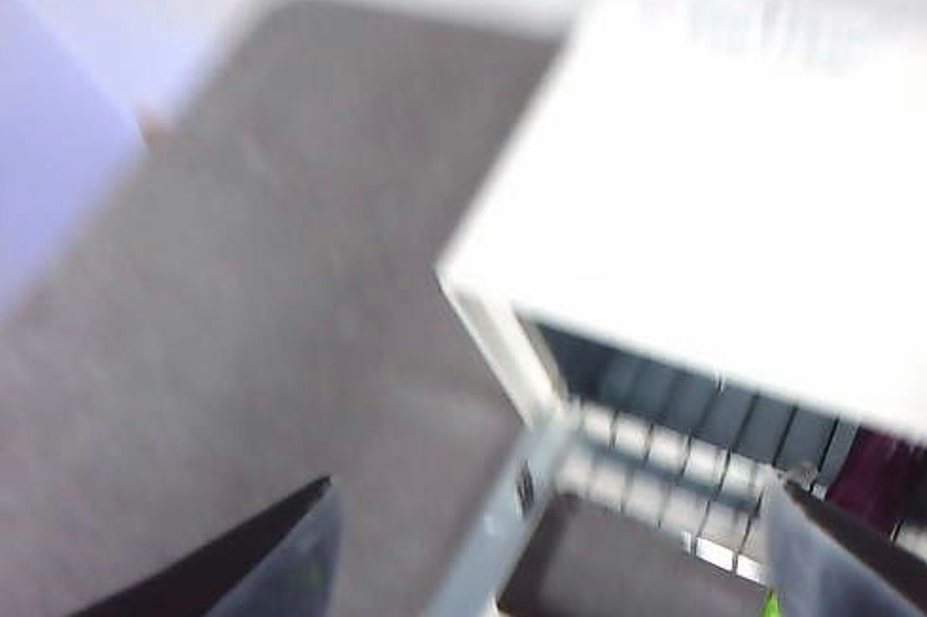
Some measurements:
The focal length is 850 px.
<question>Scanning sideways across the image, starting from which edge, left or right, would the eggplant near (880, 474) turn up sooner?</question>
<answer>right</answer>
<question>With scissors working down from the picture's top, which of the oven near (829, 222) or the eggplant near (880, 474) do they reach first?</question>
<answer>the oven</answer>
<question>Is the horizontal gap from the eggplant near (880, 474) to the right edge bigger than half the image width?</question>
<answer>no</answer>
